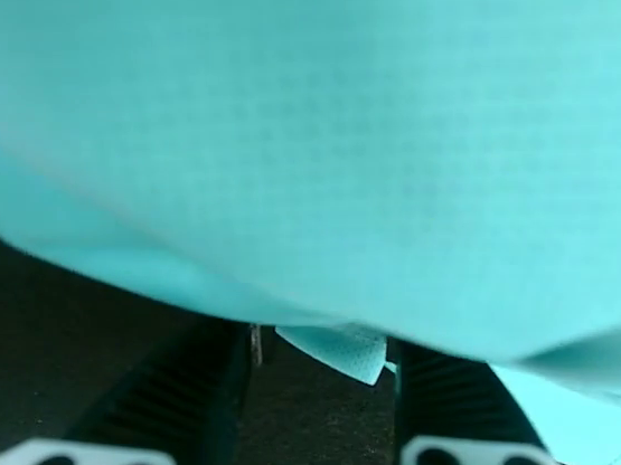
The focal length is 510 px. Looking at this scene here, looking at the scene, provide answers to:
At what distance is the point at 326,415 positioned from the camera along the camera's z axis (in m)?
0.16

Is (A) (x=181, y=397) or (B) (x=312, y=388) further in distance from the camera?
(B) (x=312, y=388)

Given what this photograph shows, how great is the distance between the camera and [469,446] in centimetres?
8.0

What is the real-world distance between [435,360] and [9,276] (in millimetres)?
106

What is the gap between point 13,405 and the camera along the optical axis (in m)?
0.17

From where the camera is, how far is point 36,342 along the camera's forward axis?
5.76 inches

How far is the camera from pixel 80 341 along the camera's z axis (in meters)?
0.14

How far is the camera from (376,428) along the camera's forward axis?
0.16 metres

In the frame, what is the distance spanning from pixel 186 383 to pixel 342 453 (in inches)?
3.91

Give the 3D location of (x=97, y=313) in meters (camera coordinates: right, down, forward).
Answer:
(-0.057, 0.022, 0.135)

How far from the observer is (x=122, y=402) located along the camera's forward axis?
8.8 centimetres

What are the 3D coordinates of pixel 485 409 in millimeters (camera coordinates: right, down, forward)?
(30, 30, 89)

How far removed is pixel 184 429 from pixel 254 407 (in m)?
0.08

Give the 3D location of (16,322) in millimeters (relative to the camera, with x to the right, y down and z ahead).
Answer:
(-83, 25, 141)

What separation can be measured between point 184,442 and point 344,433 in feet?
0.31

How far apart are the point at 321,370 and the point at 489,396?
0.202 ft

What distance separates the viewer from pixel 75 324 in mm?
139

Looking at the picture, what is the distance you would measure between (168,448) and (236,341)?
32mm

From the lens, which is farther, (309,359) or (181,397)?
(309,359)

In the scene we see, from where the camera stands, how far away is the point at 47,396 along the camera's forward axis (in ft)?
0.55

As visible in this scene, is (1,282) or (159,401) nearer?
(159,401)
